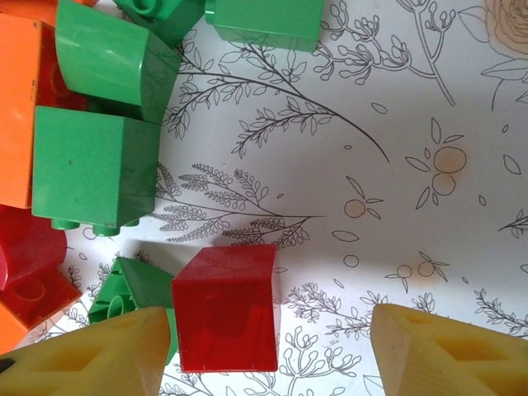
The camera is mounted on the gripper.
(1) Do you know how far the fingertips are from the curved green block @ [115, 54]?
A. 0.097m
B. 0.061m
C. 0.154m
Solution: A
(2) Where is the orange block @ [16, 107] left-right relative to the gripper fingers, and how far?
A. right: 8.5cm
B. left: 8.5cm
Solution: B
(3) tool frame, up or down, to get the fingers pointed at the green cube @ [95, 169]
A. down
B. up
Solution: B
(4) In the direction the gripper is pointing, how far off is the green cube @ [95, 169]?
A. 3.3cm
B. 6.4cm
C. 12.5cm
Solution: A
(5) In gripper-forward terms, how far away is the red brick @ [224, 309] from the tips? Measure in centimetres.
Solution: 0.7cm
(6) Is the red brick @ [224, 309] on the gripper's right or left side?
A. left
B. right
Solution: A
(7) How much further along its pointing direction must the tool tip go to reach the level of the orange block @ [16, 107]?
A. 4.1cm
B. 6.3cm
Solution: A
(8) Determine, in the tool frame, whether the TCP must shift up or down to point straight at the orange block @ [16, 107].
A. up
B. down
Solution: A
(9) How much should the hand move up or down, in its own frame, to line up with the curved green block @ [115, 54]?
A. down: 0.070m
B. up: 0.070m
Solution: B
